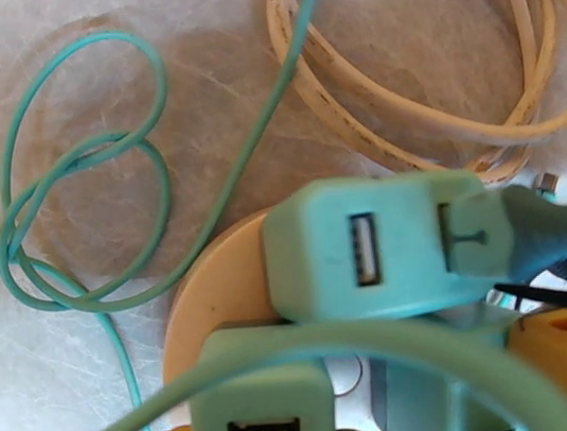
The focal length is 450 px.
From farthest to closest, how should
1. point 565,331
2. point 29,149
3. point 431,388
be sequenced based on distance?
point 29,149, point 431,388, point 565,331

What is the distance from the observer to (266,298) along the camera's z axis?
0.10m

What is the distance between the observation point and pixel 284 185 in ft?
0.49

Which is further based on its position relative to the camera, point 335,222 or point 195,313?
point 195,313

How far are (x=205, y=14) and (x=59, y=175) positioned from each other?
0.247 feet

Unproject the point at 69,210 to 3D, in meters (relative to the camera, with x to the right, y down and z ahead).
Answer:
(-0.075, -0.002, 0.144)

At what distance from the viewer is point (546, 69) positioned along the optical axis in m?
0.15

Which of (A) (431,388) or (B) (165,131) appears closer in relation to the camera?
(A) (431,388)

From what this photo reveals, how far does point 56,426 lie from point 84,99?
131 millimetres

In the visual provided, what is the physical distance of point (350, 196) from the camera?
0.249 feet

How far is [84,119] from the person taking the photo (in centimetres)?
14.1

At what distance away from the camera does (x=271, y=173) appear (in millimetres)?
149

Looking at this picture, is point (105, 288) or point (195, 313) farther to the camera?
point (105, 288)

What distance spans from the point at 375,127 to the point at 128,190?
87 mm

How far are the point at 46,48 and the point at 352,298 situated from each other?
13.8 centimetres

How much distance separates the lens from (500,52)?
0.499 feet

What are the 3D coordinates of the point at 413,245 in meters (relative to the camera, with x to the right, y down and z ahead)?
(0.023, 0.005, 0.077)

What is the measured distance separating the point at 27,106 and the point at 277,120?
9.1 cm

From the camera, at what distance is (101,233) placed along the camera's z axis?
14.6cm

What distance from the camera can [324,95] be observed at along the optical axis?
0.14 metres

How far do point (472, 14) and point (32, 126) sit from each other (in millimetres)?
171

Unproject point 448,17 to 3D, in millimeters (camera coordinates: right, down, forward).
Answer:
(64, -75, 149)

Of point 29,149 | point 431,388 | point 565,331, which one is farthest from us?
point 29,149
